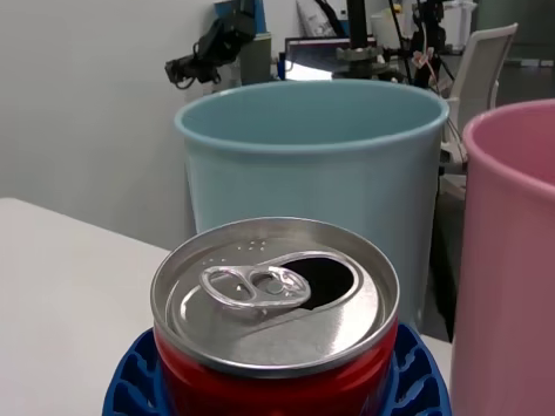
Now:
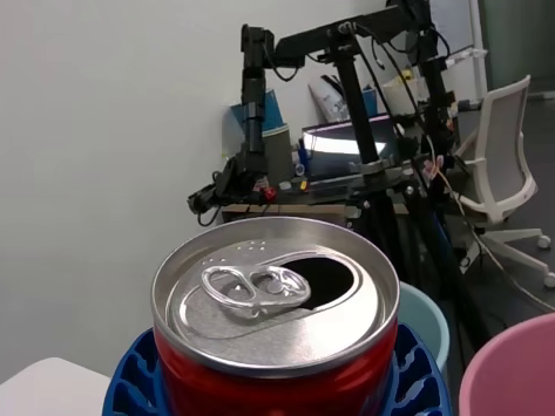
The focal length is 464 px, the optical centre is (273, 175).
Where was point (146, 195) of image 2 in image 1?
[116, 79]
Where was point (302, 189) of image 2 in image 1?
hidden
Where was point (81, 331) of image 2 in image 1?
[36, 204]
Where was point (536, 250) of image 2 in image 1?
hidden
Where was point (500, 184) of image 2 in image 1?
hidden
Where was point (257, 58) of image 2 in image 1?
out of view
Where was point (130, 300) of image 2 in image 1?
[89, 183]
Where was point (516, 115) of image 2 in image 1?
[496, 62]
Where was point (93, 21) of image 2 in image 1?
out of view
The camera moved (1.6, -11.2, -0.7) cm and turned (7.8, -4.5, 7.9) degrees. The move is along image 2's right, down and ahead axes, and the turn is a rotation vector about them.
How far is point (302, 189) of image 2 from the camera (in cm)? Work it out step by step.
Same point in image 1: hidden, so can't triangulate
Depth ≈ 181.4 cm
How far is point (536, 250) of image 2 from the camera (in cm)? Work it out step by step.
Same point in image 1: hidden, so can't triangulate
Depth ≈ 241.1 cm
